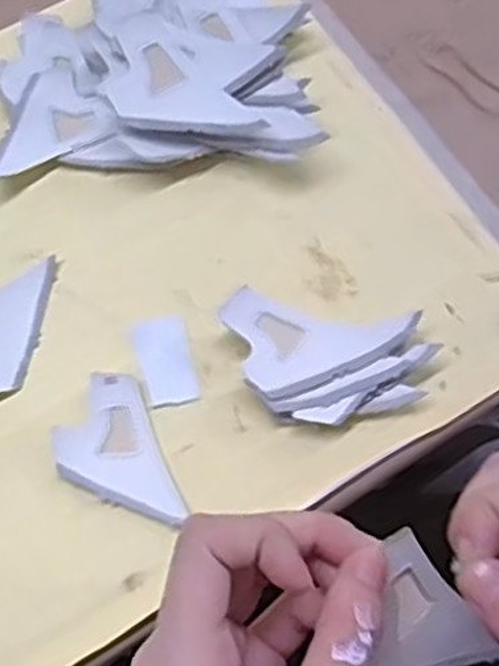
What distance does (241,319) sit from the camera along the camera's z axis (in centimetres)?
40.4

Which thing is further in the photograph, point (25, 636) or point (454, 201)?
point (454, 201)

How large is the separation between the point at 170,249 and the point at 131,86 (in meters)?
0.082

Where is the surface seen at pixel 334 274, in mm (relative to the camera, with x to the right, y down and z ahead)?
(43, -29, 432)

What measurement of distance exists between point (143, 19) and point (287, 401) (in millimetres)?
201

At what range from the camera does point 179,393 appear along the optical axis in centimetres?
40.7

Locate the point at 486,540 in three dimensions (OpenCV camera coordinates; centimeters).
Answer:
(7.0, 6.2, 25.1)

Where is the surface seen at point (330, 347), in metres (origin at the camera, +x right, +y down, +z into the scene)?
(0.038, 0.007, 0.402)

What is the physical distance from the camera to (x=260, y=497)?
1.289 feet

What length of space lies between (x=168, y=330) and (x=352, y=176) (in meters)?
0.129

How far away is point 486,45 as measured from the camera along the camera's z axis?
482 mm

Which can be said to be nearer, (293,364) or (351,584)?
(351,584)

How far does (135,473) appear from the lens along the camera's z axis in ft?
1.278

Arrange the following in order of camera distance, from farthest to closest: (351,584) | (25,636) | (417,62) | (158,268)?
1. (417,62)
2. (158,268)
3. (25,636)
4. (351,584)

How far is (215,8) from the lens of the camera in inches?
17.07

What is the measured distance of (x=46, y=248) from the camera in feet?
1.413

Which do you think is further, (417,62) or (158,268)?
(417,62)

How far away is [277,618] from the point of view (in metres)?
0.283

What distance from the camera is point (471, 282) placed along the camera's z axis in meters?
0.433

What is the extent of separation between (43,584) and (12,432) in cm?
7.2

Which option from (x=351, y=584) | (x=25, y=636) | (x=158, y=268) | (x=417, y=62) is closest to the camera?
(x=351, y=584)

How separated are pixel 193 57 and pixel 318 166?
3.30 inches

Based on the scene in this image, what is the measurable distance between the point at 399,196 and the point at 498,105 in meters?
0.081
